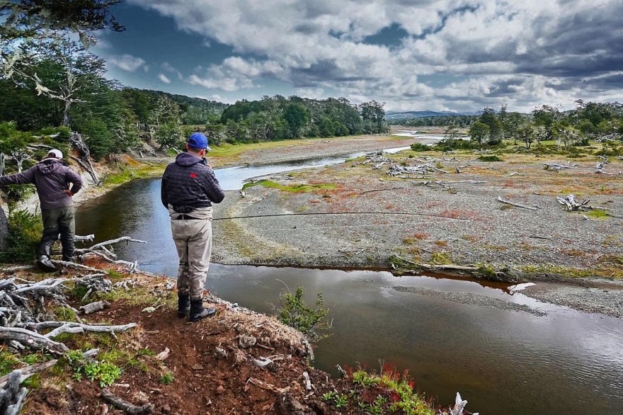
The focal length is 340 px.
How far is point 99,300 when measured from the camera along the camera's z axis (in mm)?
7430

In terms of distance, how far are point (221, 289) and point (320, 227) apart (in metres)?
9.34

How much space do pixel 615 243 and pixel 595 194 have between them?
13496 mm

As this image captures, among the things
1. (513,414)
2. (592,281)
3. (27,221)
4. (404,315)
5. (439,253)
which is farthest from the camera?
(439,253)

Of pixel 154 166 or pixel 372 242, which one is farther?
pixel 154 166

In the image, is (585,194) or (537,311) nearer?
(537,311)

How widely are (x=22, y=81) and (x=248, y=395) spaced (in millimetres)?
52585

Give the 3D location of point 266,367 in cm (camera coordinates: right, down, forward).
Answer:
(-79, 283, 604)

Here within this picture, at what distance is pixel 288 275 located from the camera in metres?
15.5

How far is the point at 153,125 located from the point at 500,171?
224 ft

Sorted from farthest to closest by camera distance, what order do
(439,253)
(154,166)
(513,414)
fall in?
(154,166)
(439,253)
(513,414)

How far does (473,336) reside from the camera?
1043cm

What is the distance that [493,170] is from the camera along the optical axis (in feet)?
144

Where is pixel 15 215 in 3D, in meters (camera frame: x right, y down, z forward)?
(-8.00, 0.22, 9.28)

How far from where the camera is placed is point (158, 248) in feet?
62.4

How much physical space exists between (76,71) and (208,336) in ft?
170

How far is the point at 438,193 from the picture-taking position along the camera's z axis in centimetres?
3059

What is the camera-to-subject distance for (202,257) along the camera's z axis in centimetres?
661

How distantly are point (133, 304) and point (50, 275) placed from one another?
2284 mm

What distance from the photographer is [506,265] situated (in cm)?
1526

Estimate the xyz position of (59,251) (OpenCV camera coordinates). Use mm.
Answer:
(-7450, 1289, 10148)

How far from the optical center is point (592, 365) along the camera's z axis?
902cm

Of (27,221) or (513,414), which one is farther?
(27,221)
